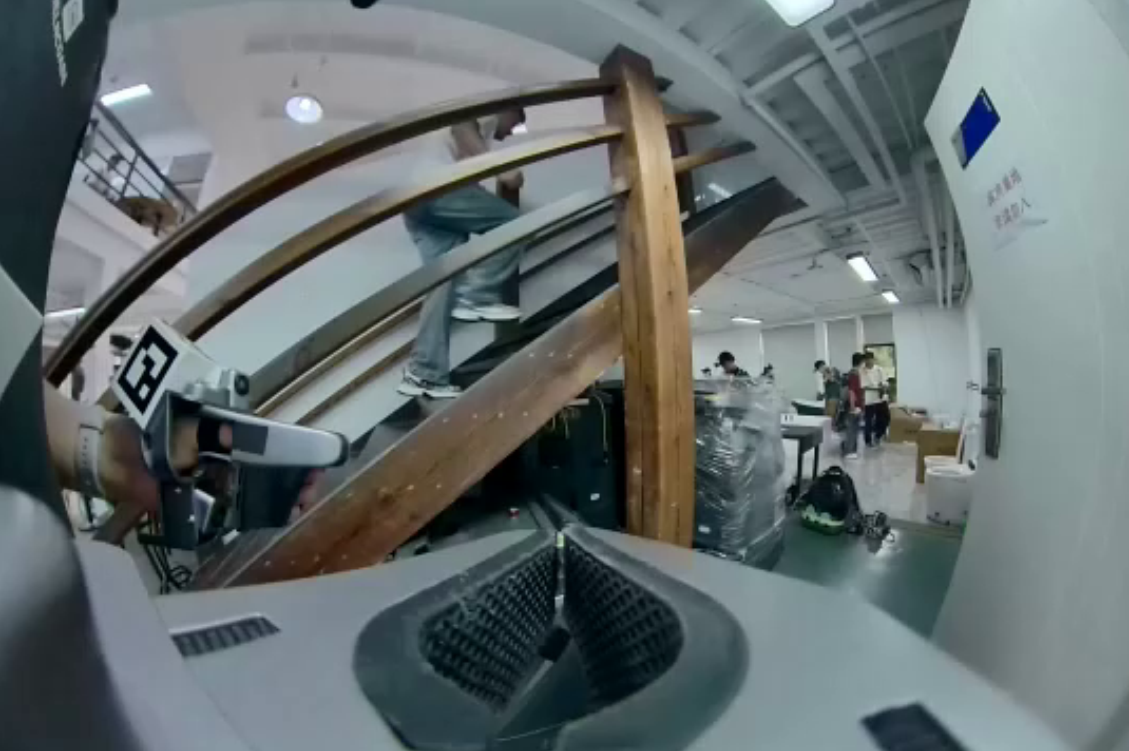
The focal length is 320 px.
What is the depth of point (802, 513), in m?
1.832
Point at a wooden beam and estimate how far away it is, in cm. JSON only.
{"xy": [659, 342], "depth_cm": 87.2}
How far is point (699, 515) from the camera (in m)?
1.348
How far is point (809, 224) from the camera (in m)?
2.284
